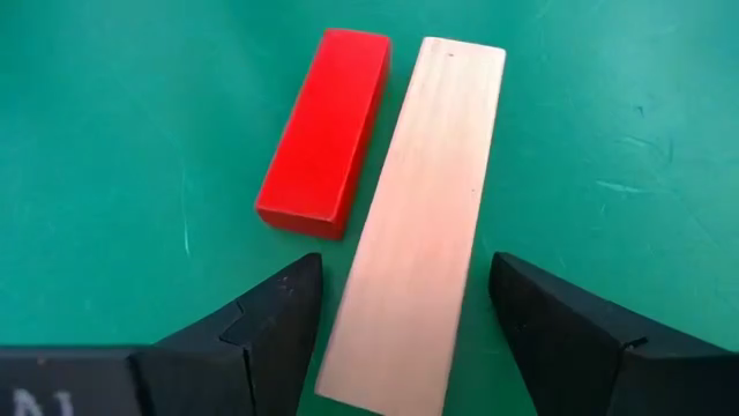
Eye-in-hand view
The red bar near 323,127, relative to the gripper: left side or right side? Left.
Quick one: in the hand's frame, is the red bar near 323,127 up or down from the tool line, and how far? 41 mm up.
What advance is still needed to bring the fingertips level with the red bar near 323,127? About 13 mm.
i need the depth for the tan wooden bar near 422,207 About 91 mm.
